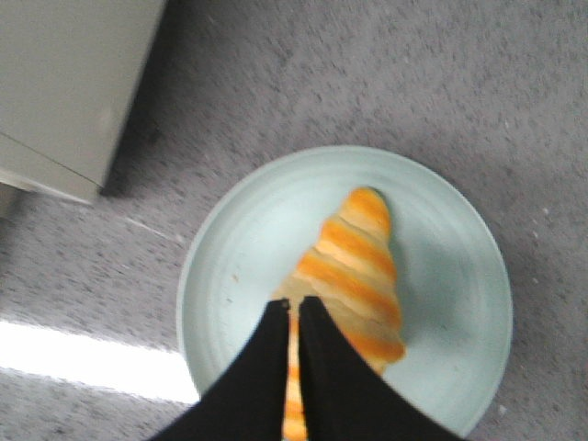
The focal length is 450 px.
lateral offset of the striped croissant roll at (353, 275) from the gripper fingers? Just about 1.3 inches right.
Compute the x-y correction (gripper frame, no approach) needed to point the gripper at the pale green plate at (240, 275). Move the gripper 1.4 inches left and 2.8 inches down.
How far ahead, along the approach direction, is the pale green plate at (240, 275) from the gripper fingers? 6.4 inches in the pointing direction.
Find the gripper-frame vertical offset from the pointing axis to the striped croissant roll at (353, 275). Go 2.2 inches down.
